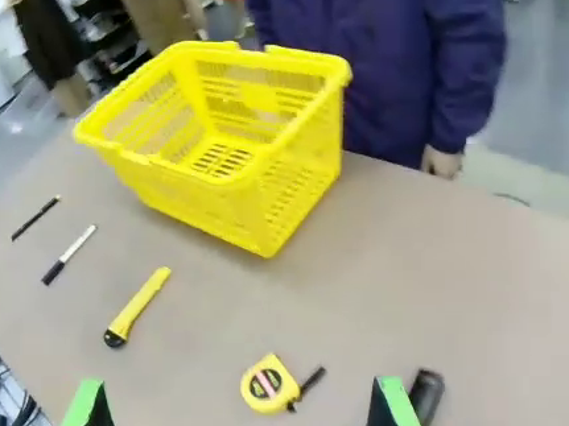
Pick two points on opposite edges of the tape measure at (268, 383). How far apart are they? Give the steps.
Actual size ≈ 7.5 cm
Endpoints: (244, 377), (305, 393)
Size in pixels = √((305 − 244)² + (393 − 377)²) = 63 px
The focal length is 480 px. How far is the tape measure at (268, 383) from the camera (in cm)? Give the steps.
Distance = focal length × actual size ÷ size in pixels = 480 × 7.5 ÷ 63 = 57.1 cm
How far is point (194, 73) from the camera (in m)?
0.75
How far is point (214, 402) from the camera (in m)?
0.58
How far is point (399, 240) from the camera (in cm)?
59.3
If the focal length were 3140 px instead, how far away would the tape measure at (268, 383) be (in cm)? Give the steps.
Distance = focal length × actual size ÷ size in pixels = 3140 × 7.5 ÷ 63 = 373.8 cm
